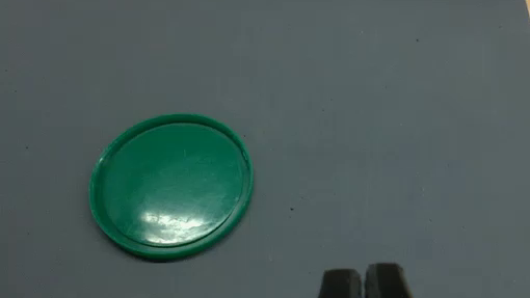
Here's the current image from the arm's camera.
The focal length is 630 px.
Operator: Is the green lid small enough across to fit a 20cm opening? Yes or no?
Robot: yes
